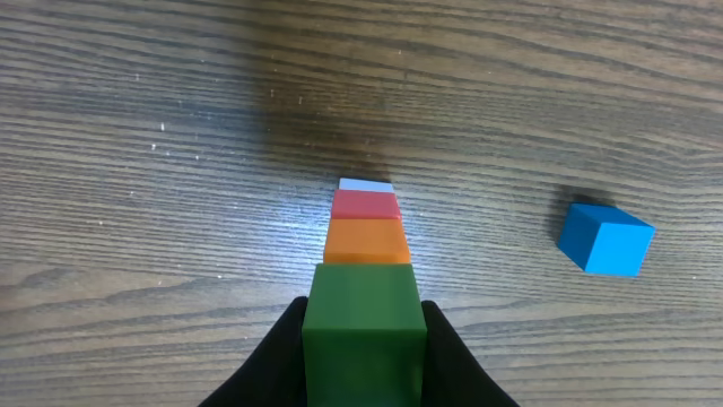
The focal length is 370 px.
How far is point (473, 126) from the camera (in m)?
0.17
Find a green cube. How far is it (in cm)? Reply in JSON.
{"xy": [364, 334], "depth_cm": 8.0}
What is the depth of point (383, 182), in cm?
18.3
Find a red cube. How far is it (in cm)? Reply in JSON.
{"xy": [366, 205], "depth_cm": 14.2}
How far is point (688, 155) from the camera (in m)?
0.18
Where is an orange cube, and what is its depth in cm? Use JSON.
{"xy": [367, 241], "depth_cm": 11.8}
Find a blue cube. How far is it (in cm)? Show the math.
Position in the image: (607, 240)
Endpoints: (595, 274), (614, 208)
Size in the image = √((614 − 595)² + (274 − 208)²) = 69 px
Actual size ≈ 3.4 cm
Distance from the camera = focal length × actual size ÷ size in the image = 370 × 3.4 ÷ 69 = 18.2 cm
